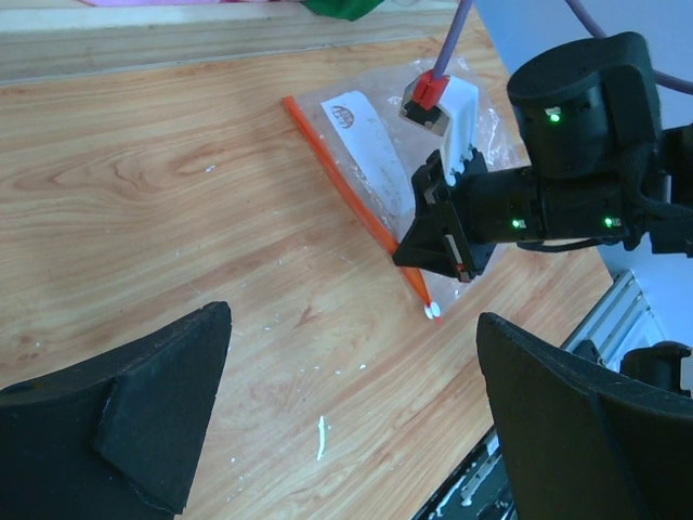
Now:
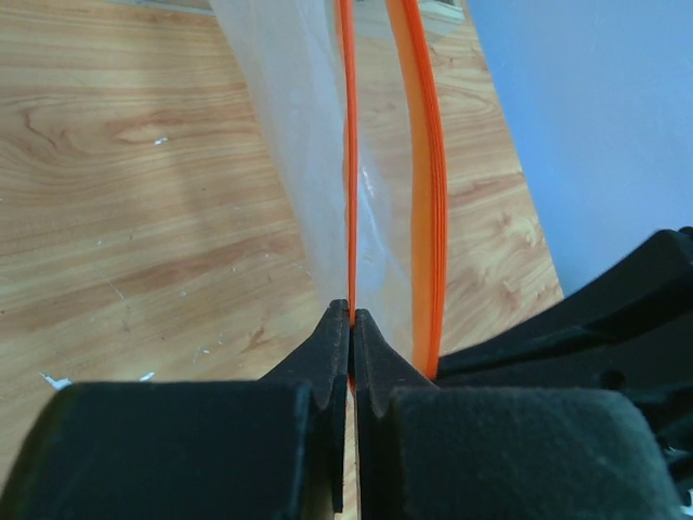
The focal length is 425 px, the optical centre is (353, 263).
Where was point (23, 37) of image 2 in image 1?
[105, 110]
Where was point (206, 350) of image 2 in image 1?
[267, 327]
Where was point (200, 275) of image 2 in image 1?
[255, 269]
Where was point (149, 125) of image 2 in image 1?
[200, 157]
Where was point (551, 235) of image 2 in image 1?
hidden
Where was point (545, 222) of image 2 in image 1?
hidden
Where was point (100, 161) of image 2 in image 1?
[169, 192]
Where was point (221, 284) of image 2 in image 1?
[272, 275]
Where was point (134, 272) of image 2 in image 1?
[205, 273]
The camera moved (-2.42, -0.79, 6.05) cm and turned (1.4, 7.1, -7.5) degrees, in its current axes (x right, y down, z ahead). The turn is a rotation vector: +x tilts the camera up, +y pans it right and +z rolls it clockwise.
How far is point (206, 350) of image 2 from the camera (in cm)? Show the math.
Match in image 1: (267, 327)
Lens distortion: small
Without the rotation = (267, 327) rotated by (-1.4, -7.1, 7.5) degrees = (201, 324)
Disparity in y = 324 - 350 = -26 px
Pixels from centre = 324 - 263 = 61 px
Depth = (focal length × move down - pixels from centre × move ahead) / disparity = (425 × (-0.79) - 61 × 6.05) / (-26) = (-335.75 - 369.05) / (-26) = -704.8 / (-26) = 27.1 cm
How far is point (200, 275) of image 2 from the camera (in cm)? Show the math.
Match in image 1: (255, 269)
Lens distortion: small
Without the rotation = (255, 269) rotated by (-1.4, -7.1, 7.5) degrees = (197, 263)
Disparity in y = 263 - 275 = -12 px
Pixels from centre = 263 - 263 = 0 px
Depth = (focal length × move down - pixels from centre × move ahead) / disparity = (425 × (-0.79) - 0 × 6.05) / (-12) = (-335.75 - 0) / (-12) = -335.75 / (-12) = 28.0 cm
